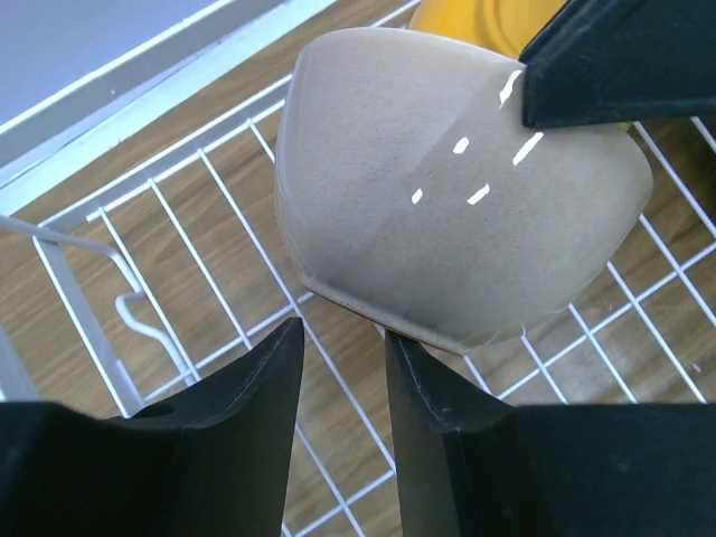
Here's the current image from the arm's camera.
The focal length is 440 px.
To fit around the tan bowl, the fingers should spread 3 in.
